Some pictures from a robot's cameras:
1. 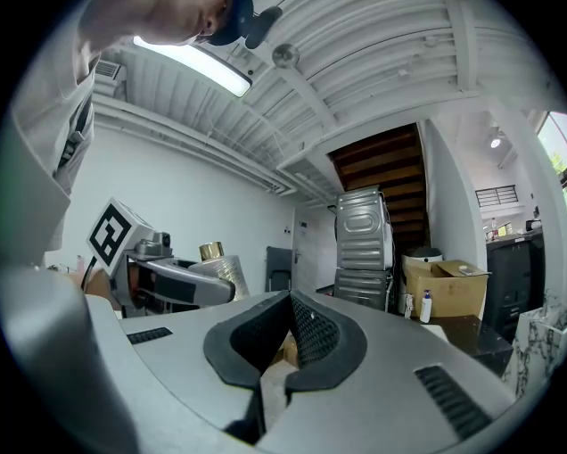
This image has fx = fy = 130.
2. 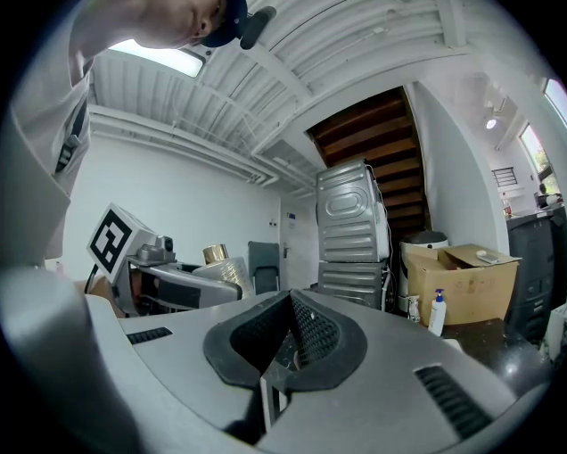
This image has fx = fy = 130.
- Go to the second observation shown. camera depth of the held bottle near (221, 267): 0.5 ft
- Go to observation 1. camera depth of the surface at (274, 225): 8.8 ft
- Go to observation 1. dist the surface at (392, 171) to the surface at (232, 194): 8.2 ft
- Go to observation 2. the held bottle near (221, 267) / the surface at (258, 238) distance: 7.5 ft
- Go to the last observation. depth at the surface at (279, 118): 4.7 ft
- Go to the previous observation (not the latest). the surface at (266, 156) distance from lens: 7.1 ft
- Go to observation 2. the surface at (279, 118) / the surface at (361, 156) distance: 3.9 ft
